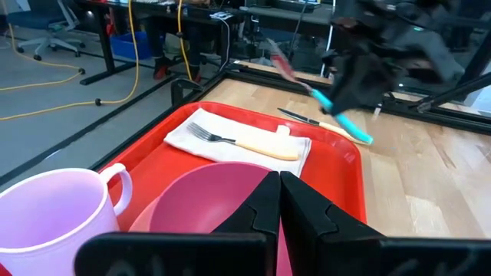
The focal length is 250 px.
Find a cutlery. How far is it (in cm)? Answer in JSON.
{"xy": [268, 149], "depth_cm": 44.3}
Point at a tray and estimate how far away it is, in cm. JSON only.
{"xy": [156, 162], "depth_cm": 39.8}
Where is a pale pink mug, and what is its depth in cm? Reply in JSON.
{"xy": [58, 211], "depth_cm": 24.0}
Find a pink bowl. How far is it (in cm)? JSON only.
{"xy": [203, 196], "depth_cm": 27.7}
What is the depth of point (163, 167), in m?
0.390
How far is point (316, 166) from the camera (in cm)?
43.0
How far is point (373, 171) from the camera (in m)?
0.438
